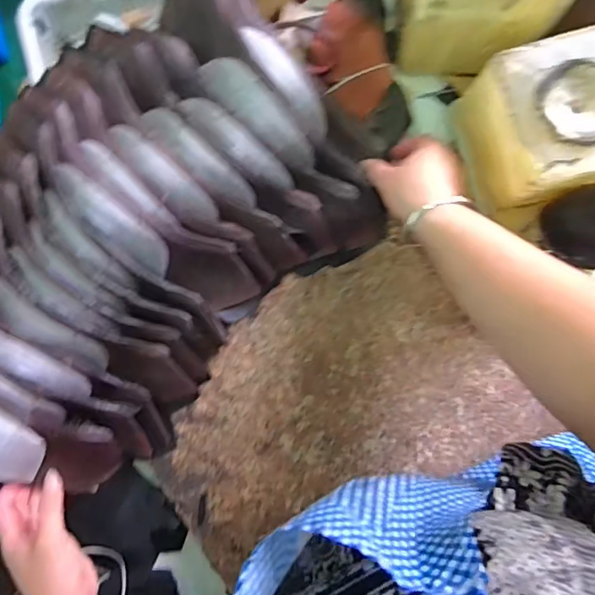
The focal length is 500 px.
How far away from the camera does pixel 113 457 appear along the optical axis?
0.51m

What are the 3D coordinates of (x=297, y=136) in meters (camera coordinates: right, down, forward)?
(-0.003, -0.156, 0.473)

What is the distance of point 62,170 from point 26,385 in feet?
0.66

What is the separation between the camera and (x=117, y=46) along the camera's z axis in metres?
0.46

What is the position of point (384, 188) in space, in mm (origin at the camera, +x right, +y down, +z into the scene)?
(75, -101, 463)

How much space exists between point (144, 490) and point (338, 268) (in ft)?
1.02

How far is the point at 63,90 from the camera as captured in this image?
1.499ft

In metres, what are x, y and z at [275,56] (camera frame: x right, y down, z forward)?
(-0.023, -0.231, 0.463)

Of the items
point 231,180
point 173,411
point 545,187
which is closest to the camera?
point 545,187

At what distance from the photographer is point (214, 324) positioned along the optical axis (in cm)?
48.1

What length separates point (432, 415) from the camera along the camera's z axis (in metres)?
0.52

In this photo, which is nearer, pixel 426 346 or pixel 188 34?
pixel 188 34

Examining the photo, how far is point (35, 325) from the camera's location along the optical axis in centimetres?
44.4

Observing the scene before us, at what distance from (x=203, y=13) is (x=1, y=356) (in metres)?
0.36

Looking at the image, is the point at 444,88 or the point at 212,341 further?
the point at 444,88

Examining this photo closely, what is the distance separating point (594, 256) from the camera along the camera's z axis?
1.463 ft

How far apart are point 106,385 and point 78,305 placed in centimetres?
9.3

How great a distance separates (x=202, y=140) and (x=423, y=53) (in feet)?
0.78

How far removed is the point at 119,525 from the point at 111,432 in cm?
10.3

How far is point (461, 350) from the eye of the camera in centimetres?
52.5

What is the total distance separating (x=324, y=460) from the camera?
0.52 meters

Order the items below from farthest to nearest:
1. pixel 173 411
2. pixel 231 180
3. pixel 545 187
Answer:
pixel 173 411, pixel 231 180, pixel 545 187

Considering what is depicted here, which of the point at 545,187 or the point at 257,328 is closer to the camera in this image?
the point at 545,187
